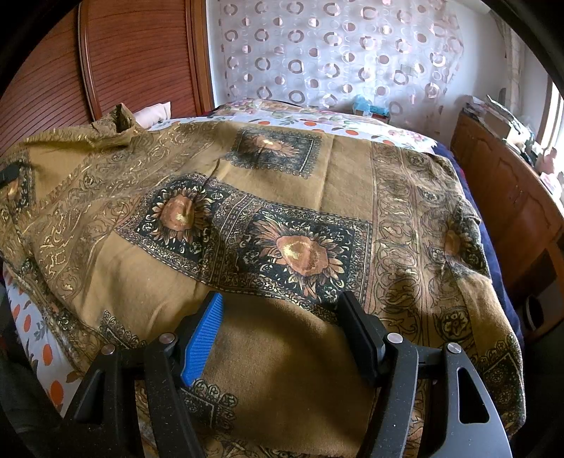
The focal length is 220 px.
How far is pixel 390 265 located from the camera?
0.137m

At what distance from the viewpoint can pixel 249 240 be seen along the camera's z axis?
5.44 inches

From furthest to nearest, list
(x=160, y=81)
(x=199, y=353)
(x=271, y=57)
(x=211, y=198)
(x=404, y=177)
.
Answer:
(x=271, y=57) > (x=160, y=81) > (x=404, y=177) > (x=211, y=198) > (x=199, y=353)

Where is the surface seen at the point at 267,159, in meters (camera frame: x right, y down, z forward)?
(-0.015, -0.082, 0.213)

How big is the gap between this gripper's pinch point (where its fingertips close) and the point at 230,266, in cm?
3.9

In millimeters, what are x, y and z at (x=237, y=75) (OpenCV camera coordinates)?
(-451, -1640, 1705)

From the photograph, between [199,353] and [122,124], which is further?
[122,124]

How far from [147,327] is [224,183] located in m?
0.129

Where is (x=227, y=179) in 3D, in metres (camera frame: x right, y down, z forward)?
(-0.049, -0.054, 0.187)

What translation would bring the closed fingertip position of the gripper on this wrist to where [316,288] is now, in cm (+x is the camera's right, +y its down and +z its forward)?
(1.8, -0.9, -0.4)

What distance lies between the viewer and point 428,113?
1.413 m

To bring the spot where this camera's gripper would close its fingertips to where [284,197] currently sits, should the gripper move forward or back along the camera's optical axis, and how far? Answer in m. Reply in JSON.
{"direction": "forward", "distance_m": 0.049}

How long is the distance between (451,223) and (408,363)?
0.523ft

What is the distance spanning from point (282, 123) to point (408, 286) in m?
1.151

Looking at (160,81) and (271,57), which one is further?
(271,57)

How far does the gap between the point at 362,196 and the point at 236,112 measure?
4.084 ft

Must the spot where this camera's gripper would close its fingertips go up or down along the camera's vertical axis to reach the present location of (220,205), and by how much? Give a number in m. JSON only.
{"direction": "up", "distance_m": 0.062}

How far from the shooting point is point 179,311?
0.386 ft

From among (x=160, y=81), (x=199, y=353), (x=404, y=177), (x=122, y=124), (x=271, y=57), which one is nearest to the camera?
(x=199, y=353)

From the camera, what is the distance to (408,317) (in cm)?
11.4

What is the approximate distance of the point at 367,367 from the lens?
0.070m

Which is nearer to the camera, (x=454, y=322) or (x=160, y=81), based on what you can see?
(x=454, y=322)

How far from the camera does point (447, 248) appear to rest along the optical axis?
0.479ft

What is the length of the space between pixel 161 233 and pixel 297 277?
105 millimetres

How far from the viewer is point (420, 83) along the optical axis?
4.078 ft

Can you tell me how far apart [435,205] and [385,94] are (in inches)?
77.37

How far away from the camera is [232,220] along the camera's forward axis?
0.151 metres
